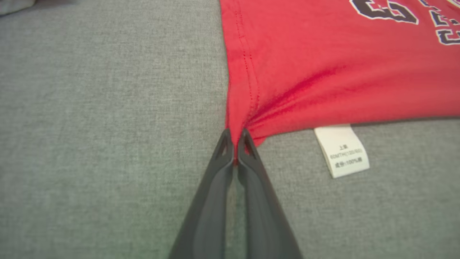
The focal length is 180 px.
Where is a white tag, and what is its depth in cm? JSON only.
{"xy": [343, 151], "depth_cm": 10.1}
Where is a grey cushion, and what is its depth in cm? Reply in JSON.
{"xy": [90, 126], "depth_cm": 9.3}
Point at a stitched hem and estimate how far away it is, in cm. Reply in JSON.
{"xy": [248, 64], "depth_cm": 11.8}
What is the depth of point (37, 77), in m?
0.102
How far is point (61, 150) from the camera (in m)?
0.086
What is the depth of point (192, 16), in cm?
14.1
